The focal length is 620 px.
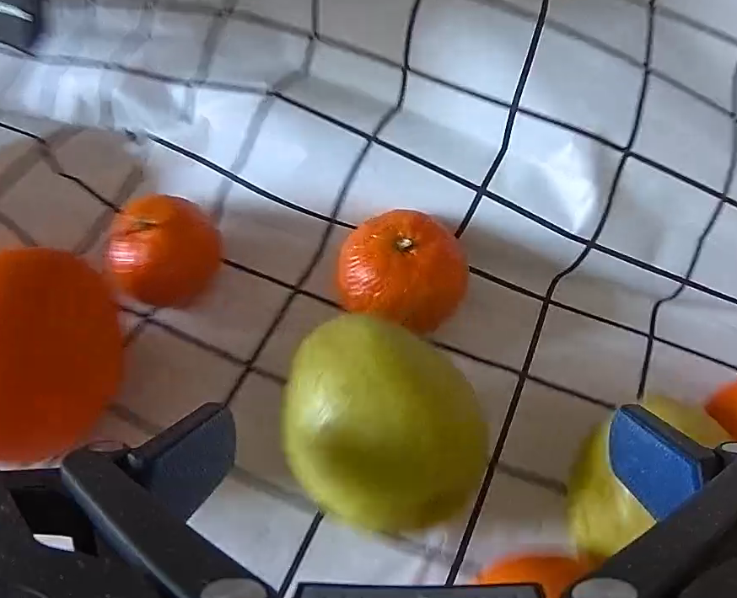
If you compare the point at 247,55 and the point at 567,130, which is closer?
the point at 567,130

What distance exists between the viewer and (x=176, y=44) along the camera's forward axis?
0.271 m

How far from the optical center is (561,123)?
0.222m

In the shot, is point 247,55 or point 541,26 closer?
point 541,26

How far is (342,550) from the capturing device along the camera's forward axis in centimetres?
19.8

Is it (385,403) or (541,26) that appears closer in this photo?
(385,403)

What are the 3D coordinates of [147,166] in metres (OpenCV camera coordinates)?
(-0.101, -0.059, 0.271)

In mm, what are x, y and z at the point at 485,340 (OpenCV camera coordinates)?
(46, 17, 245)

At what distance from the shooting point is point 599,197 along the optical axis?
0.226 meters

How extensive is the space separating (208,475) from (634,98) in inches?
7.96

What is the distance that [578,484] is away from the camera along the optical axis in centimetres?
18.3

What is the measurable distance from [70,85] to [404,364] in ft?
0.773

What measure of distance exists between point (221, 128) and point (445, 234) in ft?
0.359

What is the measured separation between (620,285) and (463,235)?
0.070 meters

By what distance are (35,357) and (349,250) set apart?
4.58 inches

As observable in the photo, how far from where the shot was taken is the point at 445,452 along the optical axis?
0.169 meters

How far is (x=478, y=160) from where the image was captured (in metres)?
0.238

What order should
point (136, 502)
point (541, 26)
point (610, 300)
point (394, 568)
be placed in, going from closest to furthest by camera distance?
point (136, 502), point (394, 568), point (541, 26), point (610, 300)

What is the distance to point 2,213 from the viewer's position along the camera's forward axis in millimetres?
236

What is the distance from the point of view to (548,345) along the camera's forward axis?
244mm

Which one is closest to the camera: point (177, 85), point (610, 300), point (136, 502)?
point (136, 502)

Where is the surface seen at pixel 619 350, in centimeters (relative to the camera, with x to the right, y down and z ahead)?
(10.2, 2.2, 24.4)

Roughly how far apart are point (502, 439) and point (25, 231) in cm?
21.2
